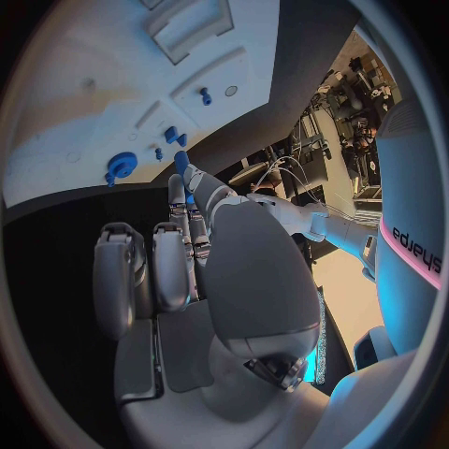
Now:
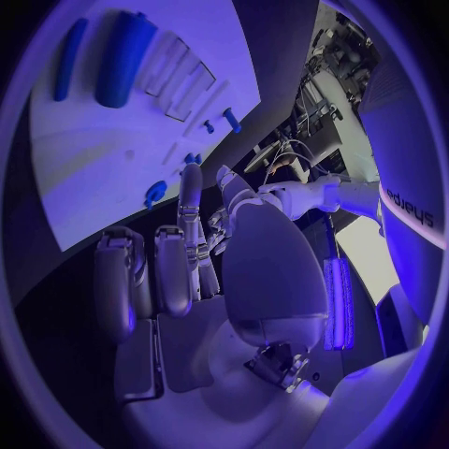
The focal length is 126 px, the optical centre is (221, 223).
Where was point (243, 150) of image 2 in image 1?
[233, 155]
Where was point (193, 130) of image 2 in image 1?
[184, 92]
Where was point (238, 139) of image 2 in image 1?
[231, 139]
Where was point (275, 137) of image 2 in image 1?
[265, 157]
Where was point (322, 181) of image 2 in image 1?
[311, 207]
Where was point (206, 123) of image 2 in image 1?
[203, 90]
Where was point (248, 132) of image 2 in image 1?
[244, 135]
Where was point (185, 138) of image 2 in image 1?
[172, 101]
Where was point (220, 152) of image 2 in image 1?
[209, 145]
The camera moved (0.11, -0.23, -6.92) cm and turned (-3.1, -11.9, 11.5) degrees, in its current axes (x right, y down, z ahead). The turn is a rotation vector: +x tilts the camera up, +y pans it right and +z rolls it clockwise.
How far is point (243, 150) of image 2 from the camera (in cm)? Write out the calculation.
Same point in image 1: (233, 155)
Lens distortion: too large to triangulate
Depth ~ 59.1 cm
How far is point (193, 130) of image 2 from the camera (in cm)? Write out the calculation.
Same point in image 1: (184, 92)
Lens distortion: too large to triangulate
Depth ~ 20.4 cm
